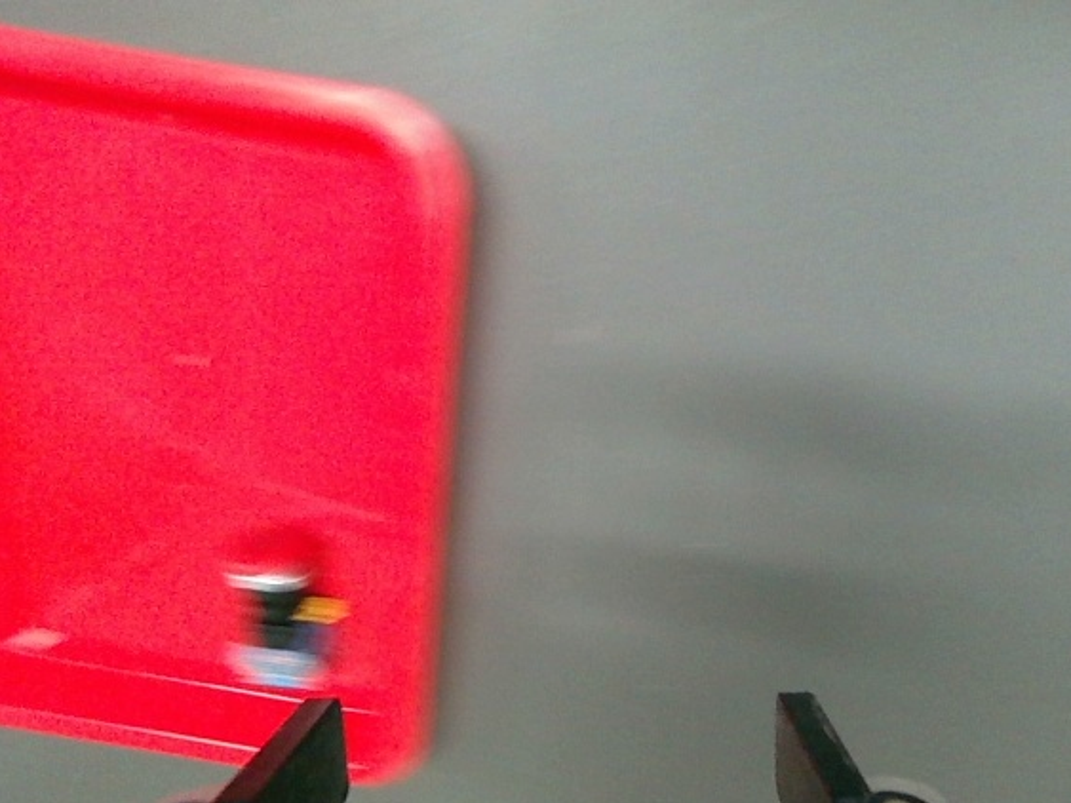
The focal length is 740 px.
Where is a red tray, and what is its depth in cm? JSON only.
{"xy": [168, 286], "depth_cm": 32.5}
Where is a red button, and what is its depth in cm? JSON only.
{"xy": [282, 613], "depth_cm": 35.8}
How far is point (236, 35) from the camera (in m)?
0.289
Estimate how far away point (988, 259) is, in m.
0.302
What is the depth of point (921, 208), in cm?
29.7
